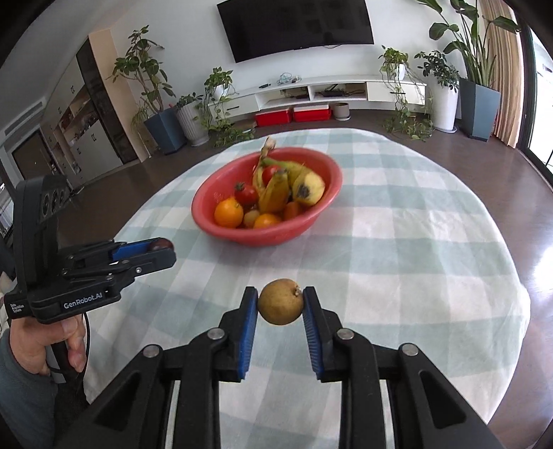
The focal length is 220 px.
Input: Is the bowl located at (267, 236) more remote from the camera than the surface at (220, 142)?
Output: no
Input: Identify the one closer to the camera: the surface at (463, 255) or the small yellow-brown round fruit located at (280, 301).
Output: When the surface at (463, 255) and the small yellow-brown round fruit located at (280, 301) are compared by distance to the camera, the closer is the small yellow-brown round fruit located at (280, 301).
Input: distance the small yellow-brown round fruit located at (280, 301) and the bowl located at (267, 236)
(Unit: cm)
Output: The distance separating the small yellow-brown round fruit located at (280, 301) and the bowl located at (267, 236) is roughly 11.9 cm.
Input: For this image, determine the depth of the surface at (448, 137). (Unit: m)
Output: Looking through the camera, the surface at (448, 137) is about 1.325 m away.
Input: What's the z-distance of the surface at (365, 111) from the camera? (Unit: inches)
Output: The camera sees the surface at (365, 111) at a depth of 75.3 in.
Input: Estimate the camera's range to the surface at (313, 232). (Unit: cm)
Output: The surface at (313, 232) lies at roughly 26.4 cm from the camera.
